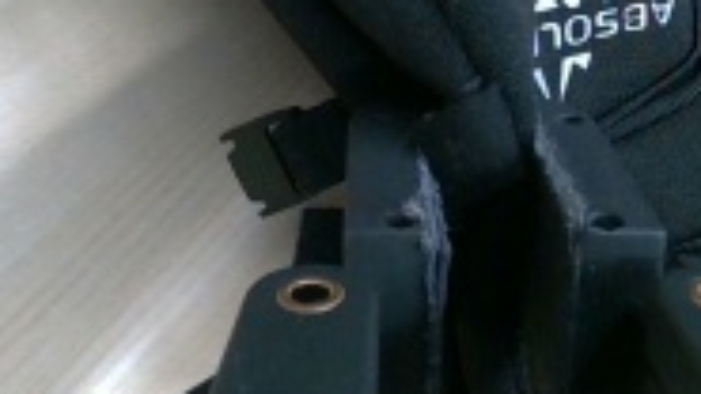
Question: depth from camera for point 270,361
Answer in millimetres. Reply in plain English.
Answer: From the lens, point 270,361 is about 65 mm away.

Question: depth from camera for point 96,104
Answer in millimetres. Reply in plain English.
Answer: From the lens, point 96,104 is about 147 mm away.

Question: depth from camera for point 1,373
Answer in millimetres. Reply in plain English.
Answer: From the lens, point 1,373 is about 131 mm away.

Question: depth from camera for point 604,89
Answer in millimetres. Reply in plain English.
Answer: From the lens, point 604,89 is about 133 mm away.

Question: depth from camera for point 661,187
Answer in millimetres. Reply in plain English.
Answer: From the lens, point 661,187 is about 147 mm away.

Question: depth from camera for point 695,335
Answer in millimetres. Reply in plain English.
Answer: From the lens, point 695,335 is about 67 mm away.

